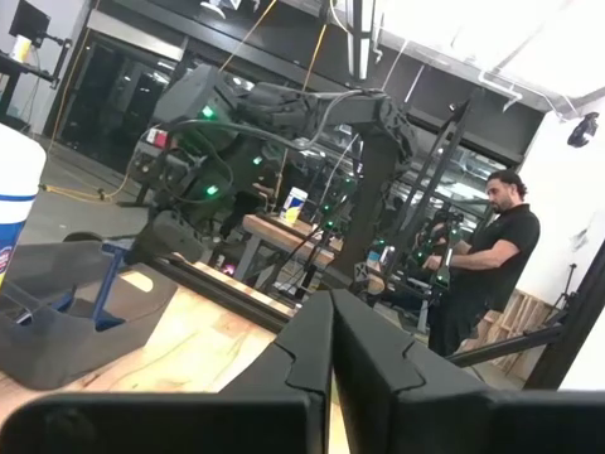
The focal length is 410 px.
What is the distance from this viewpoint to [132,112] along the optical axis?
4.46 m

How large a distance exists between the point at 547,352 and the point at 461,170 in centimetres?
365.1

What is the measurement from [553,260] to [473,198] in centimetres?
89.3

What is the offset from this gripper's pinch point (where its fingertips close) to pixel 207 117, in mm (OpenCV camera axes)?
(-103, -128, 293)

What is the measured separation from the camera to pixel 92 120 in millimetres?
4518

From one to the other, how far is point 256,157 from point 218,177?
0.158ft

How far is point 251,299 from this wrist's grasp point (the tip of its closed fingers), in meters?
0.66

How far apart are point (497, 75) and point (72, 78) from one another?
441.5cm

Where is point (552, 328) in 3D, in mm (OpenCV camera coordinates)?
(395, 161, 644)

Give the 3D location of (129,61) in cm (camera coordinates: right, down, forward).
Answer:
(-190.8, -182.1, 445.1)

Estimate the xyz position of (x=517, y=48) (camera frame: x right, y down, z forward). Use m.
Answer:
(1.762, -1.464, 3.360)

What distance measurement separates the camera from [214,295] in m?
0.74

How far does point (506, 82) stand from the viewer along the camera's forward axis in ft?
12.77

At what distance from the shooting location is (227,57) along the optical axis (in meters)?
4.32

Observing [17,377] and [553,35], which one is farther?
[553,35]

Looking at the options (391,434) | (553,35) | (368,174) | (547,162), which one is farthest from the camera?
(547,162)

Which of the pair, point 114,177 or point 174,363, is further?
point 114,177

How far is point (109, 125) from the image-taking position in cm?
449.7

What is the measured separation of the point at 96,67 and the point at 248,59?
5.710ft

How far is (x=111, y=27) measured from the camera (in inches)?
175.09

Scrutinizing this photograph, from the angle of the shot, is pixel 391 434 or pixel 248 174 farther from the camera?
pixel 248 174

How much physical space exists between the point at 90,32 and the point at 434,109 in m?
3.82

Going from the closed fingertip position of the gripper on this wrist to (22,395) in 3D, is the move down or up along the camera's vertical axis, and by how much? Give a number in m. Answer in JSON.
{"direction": "down", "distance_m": 0.122}

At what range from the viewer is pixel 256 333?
68.5 centimetres

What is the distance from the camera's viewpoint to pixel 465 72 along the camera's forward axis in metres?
3.95

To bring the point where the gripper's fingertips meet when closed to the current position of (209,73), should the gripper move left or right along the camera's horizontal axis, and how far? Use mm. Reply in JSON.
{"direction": "left", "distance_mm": 102}

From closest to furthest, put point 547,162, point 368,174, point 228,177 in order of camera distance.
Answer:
point 228,177 < point 368,174 < point 547,162
